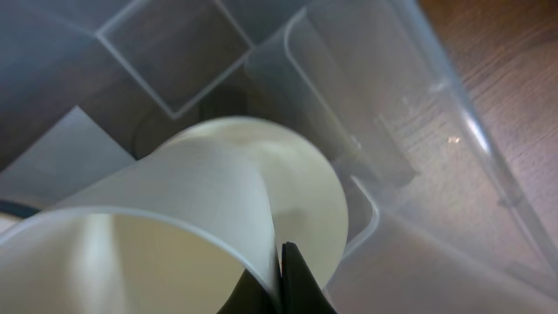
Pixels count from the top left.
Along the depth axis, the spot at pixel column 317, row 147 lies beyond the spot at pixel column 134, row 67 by 35 millimetres.
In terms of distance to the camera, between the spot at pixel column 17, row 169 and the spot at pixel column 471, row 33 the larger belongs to the spot at pixel column 471, row 33.
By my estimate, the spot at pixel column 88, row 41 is 180 millimetres from the camera.
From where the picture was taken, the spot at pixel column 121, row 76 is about 187 millimetres away.
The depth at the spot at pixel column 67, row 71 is 181 millimetres.
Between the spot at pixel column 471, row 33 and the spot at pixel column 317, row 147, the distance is 158 millimetres.
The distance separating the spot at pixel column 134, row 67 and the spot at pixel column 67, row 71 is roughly 41 millimetres.
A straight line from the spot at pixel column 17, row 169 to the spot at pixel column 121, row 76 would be 92 millimetres long.
